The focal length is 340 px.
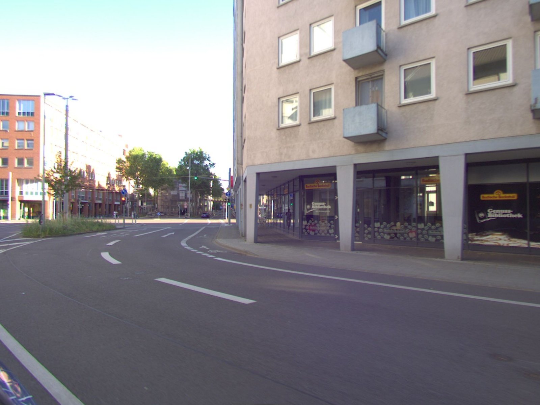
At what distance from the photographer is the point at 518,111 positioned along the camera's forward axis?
32.9 feet

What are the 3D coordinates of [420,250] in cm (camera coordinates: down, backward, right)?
(186, -1349, 599)

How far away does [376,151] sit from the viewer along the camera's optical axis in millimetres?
12664

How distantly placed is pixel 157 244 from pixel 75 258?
5.98 m

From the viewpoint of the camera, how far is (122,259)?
1118 cm

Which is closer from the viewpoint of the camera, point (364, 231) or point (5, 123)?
point (364, 231)

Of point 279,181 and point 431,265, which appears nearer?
point 431,265

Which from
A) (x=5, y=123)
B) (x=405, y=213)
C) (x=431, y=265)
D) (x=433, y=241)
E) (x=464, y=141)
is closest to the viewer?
(x=431, y=265)

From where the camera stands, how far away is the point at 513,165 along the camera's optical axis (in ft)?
41.1

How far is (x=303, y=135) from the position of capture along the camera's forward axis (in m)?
14.6

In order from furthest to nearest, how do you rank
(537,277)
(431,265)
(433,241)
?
1. (433,241)
2. (431,265)
3. (537,277)

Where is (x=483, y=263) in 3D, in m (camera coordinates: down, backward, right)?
(1.76, -10.16, 6.36)

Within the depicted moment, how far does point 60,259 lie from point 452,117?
13648mm

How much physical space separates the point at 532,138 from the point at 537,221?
3.84 meters

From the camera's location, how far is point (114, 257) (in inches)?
454

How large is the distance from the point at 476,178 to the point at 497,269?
485cm

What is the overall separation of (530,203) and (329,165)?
7.25 m

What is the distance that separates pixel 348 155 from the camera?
43.9 ft

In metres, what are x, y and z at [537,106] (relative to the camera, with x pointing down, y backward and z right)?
(-2.47, -9.03, 7.09)

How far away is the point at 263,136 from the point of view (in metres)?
16.1

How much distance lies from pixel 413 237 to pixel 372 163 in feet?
12.0

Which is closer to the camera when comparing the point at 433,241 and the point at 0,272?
the point at 0,272

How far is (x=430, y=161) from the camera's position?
13.5m
